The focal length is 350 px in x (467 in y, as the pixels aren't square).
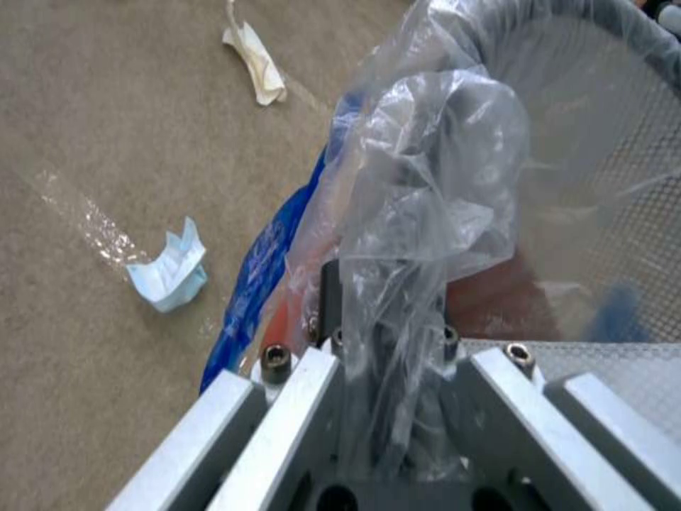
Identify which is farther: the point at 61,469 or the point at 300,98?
the point at 300,98

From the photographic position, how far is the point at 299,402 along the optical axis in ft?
0.247

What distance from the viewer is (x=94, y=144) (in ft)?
1.875

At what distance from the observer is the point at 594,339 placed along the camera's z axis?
0.724ft

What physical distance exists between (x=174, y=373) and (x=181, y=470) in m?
0.429

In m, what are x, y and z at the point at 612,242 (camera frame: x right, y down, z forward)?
(0.157, -0.006, 0.199)

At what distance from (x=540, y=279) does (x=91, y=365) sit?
475mm

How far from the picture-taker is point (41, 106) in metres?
0.572

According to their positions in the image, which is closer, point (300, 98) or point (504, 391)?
point (504, 391)

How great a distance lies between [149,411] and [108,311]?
0.120 m

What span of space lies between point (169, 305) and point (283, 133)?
0.424 metres

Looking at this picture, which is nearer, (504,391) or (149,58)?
(504,391)

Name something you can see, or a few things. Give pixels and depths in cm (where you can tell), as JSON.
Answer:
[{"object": "liner", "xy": [425, 177]}, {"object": "light blue scrap", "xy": [171, 270], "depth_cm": 48.8}]

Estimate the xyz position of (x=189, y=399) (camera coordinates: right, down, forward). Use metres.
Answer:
(-0.190, 0.136, 0.429)

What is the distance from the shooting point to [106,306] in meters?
0.449

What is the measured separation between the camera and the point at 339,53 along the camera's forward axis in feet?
3.532

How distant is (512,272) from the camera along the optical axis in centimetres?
22.1

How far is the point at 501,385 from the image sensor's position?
76 millimetres
